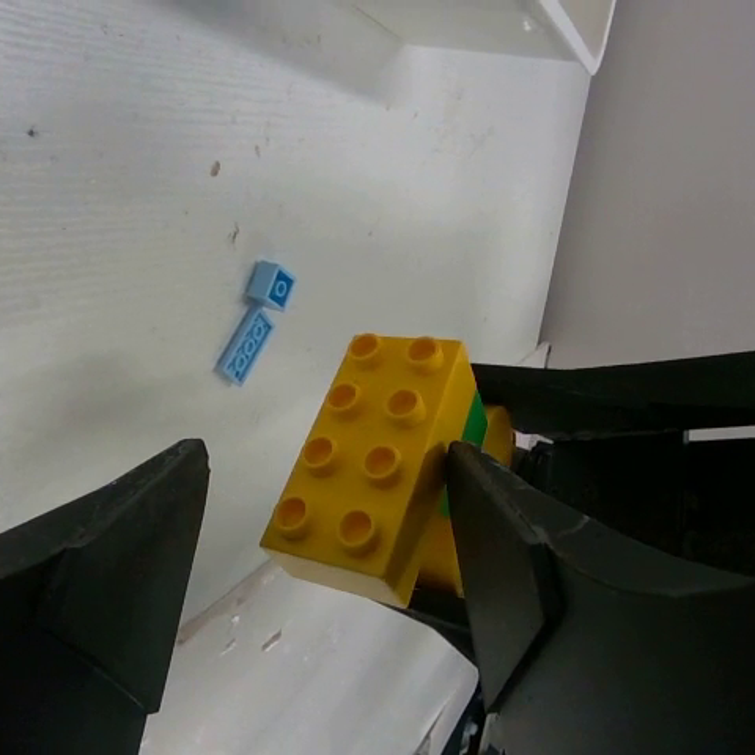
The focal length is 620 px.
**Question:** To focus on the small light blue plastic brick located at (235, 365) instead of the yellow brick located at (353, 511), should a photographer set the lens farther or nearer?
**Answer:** farther

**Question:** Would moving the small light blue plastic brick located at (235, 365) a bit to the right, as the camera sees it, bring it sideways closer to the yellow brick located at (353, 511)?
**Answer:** yes

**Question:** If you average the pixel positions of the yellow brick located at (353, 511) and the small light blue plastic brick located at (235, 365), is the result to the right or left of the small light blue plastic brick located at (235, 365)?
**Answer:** right

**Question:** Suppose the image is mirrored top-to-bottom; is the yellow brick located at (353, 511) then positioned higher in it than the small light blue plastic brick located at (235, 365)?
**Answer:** yes

